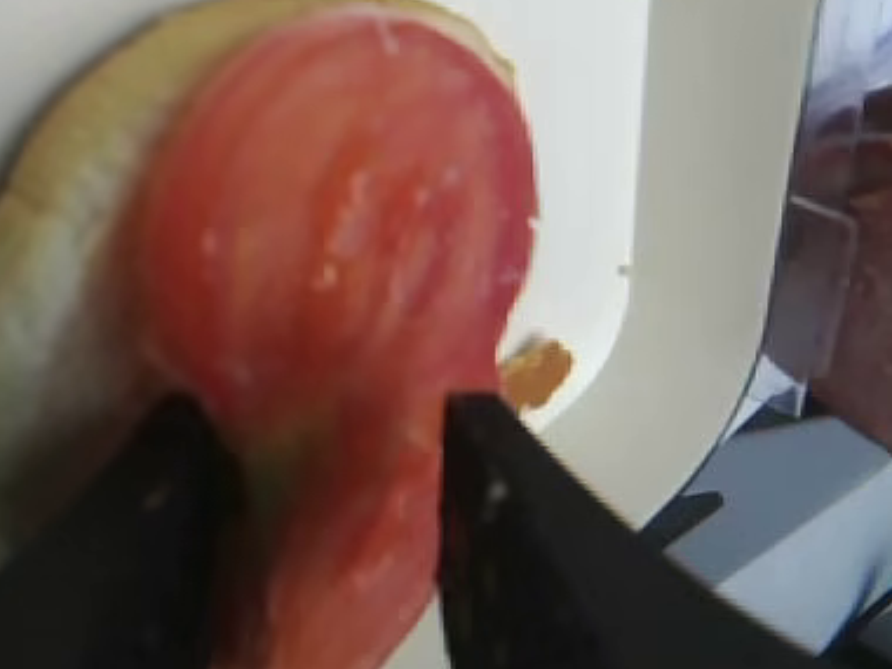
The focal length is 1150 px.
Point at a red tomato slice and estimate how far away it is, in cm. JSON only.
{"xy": [341, 200], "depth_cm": 11.1}
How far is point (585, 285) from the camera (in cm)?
21.3
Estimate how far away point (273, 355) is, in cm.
11.0
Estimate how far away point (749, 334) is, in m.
0.22
